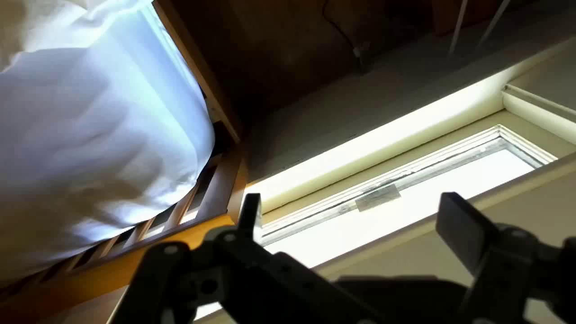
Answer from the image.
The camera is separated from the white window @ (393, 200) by 848 mm.
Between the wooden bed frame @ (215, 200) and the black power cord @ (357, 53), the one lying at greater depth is the black power cord.
